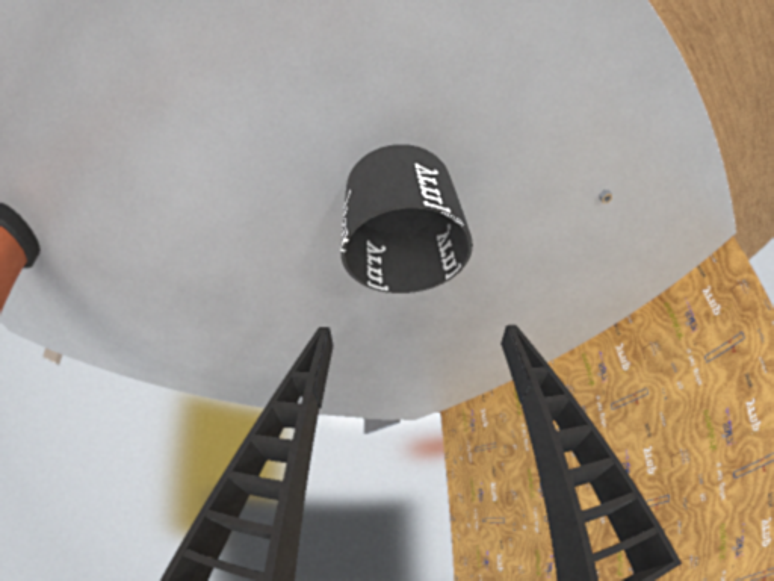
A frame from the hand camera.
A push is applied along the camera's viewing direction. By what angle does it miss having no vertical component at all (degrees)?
35
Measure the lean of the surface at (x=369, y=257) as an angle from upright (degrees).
0
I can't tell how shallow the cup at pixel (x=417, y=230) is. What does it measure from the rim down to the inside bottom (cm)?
4.8
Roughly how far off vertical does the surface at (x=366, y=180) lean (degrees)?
1
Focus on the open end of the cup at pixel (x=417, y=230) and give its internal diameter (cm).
6.3
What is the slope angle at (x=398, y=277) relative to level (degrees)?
90
